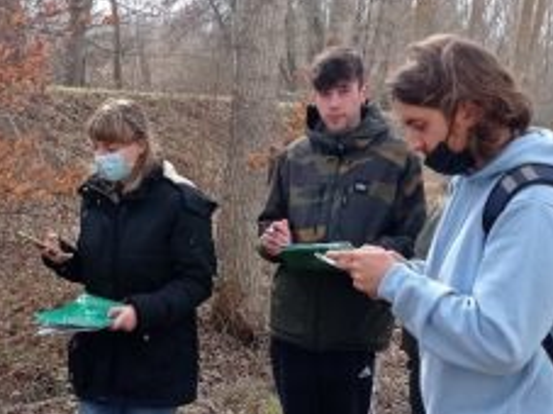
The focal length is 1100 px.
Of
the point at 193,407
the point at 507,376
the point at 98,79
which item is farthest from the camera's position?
the point at 98,79

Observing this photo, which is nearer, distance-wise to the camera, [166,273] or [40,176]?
[166,273]

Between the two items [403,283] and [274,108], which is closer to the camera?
[403,283]

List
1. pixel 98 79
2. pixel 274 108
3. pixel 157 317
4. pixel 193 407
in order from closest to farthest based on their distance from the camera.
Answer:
pixel 157 317
pixel 193 407
pixel 274 108
pixel 98 79

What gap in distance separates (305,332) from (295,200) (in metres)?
0.55

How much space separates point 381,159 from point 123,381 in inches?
52.3

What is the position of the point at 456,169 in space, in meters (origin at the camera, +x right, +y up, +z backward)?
(0.44, 0.09, -2.80)

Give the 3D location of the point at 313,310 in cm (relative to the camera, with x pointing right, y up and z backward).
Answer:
(14, -40, -426)

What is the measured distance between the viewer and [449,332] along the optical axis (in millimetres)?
2607

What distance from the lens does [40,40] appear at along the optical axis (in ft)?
23.9

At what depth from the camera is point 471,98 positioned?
275 centimetres

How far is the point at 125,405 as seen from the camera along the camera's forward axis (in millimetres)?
4018

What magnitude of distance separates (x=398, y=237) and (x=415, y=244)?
11 cm

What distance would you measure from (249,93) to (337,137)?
13.0 feet

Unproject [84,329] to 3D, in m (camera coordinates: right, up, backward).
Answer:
(-0.70, -0.45, -3.91)

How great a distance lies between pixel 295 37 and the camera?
3008 cm

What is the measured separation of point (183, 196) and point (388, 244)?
0.83 metres

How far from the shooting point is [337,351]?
4.28 m

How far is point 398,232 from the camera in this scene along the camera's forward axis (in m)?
4.42

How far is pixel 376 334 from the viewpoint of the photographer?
428 cm

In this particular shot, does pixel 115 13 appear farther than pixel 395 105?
Yes

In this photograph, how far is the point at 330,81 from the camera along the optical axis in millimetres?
4291

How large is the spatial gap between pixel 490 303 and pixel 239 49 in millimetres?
5795
